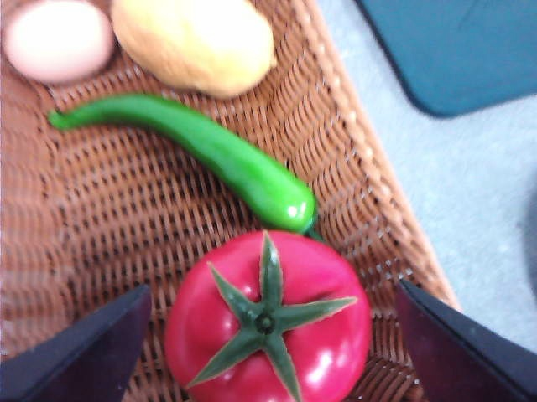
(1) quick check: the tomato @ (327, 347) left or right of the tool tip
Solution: right
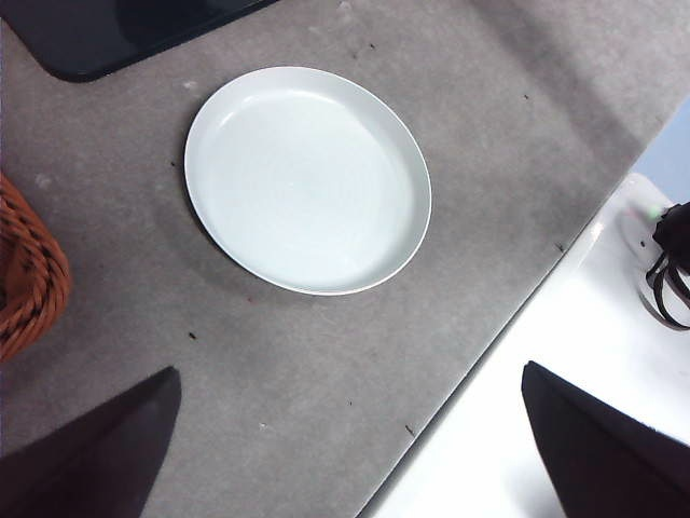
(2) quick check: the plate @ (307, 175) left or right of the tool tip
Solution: left
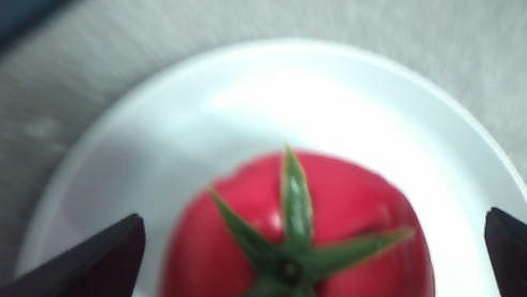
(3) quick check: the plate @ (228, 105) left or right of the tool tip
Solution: left
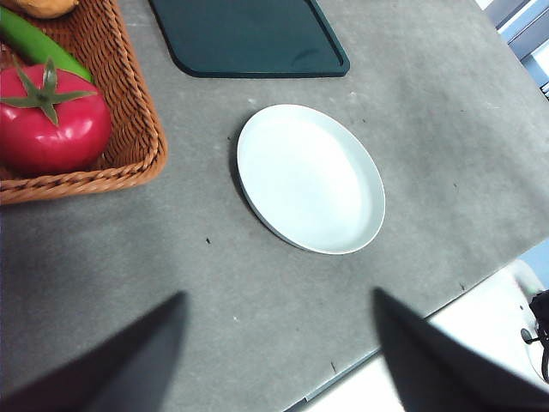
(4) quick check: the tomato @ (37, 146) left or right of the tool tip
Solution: left
